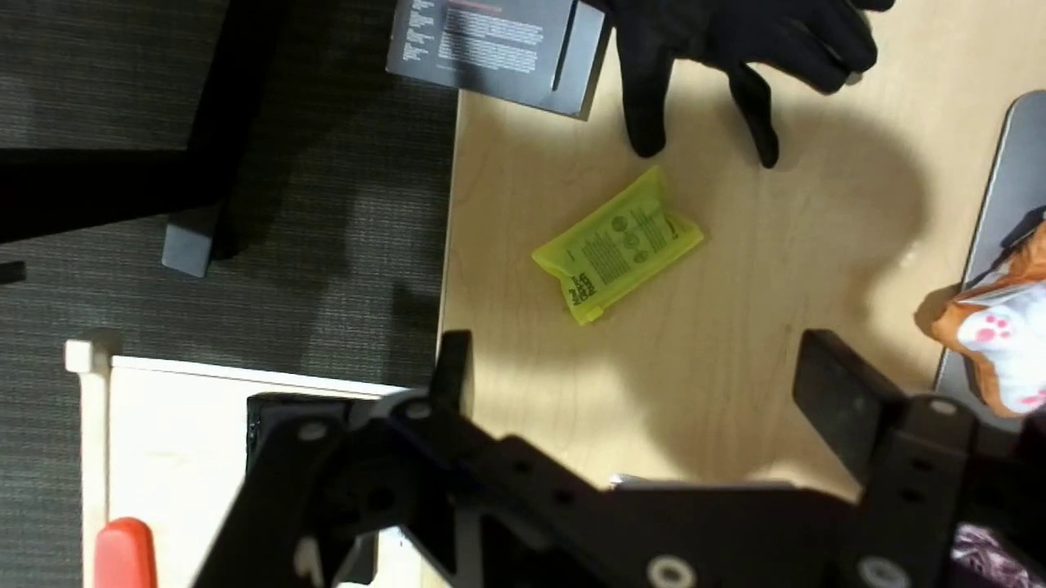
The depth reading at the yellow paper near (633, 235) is 15.3 inches.
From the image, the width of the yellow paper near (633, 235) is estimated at 2.3 inches.
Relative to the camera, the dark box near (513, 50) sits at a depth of 14.2 inches.
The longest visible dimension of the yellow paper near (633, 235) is 3.4 inches.
